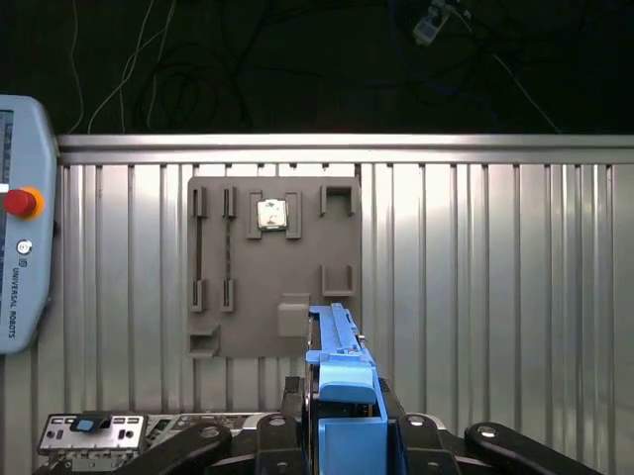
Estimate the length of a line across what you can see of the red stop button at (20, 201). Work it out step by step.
Actual size ≈ 3.0 cm
Edges: (20, 189), (20, 217)
Size in pixels = 217 − 189 = 28 px
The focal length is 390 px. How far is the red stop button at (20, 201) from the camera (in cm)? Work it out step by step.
Depth = focal length × actual size / size in pixels = 390 × 3.0 / 28 = 41.8 cm
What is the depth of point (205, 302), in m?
0.459
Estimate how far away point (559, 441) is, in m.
0.482
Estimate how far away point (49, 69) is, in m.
1.309
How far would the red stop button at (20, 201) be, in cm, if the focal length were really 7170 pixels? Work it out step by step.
Depth = focal length × actual size / size in pixels = 7170 × 3.0 / 28 = 768.2 cm
